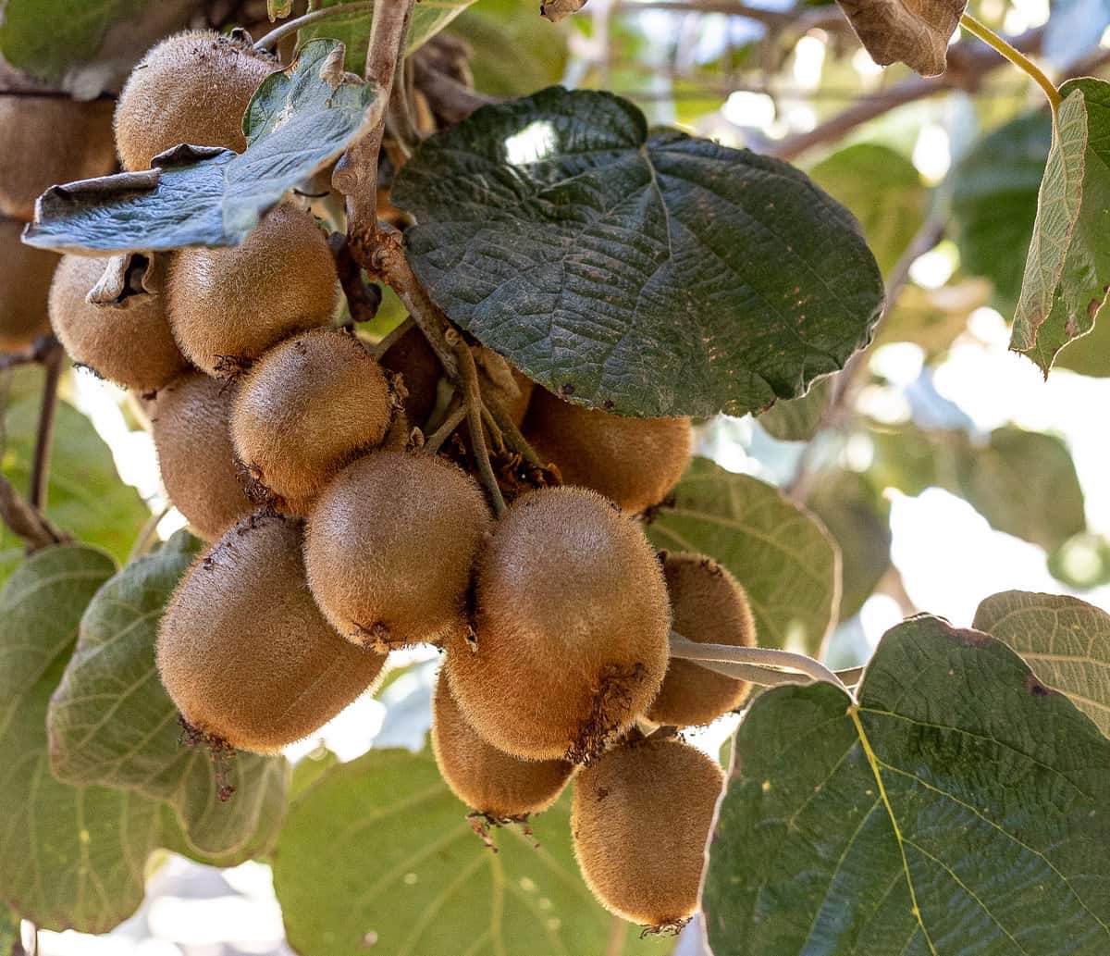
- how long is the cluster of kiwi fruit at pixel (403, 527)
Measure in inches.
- Lengthwise, the cluster of kiwi fruit at pixel (403, 527) comes in at around 9 inches.
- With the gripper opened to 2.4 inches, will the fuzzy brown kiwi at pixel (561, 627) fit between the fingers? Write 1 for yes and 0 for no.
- 1
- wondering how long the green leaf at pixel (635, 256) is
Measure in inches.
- Judging from the image, the green leaf at pixel (635, 256) is about 5 inches long.
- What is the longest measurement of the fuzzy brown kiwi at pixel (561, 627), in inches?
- The longest visible dimension of the fuzzy brown kiwi at pixel (561, 627) is 2 inches.
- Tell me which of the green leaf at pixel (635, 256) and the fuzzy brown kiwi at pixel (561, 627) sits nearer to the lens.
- Between the green leaf at pixel (635, 256) and the fuzzy brown kiwi at pixel (561, 627), the one more in the foreground is the fuzzy brown kiwi.
